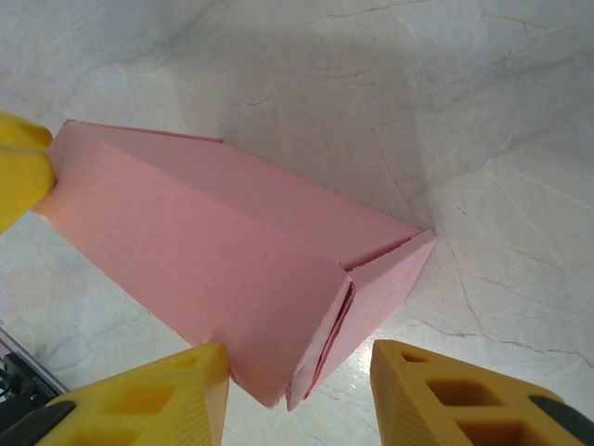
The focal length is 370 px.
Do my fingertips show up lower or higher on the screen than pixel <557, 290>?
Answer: lower
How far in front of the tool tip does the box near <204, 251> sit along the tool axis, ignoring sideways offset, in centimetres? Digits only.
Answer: 2.9
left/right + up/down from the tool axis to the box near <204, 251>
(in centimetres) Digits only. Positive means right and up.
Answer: -2.9, 1.5
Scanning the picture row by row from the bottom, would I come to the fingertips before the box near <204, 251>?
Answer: yes
